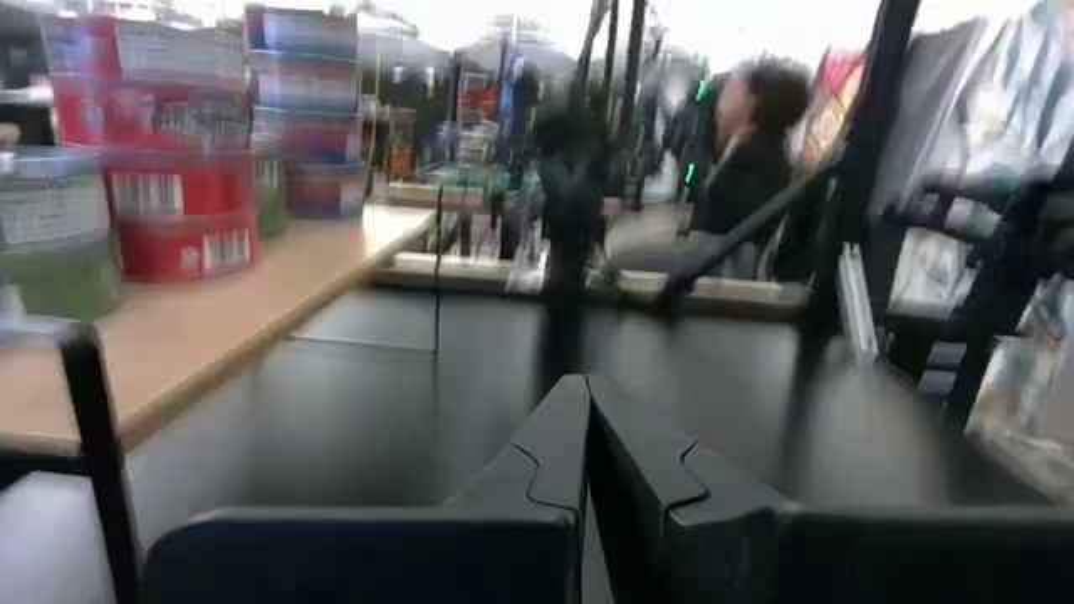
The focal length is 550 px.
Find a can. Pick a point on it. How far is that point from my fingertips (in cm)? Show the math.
Where the fingertips would meet: pixel (590, 401), depth ≈ 11.0 cm
Can: pixel (195, 249), depth ≈ 27.5 cm
Forward = object depth - fingertip depth = 27.5 - 11.0 = 16.5 cm
Right of the fingertips ≈ -18.6 cm
Down from the fingertips ≈ -4.8 cm
Straight-line distance = √(forward² + right² + down²) = √(16.5² + (-18.6)² + (-4.8)²) = 25.3 cm
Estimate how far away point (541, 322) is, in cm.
67.6
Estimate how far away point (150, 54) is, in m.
0.238
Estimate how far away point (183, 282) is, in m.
0.276
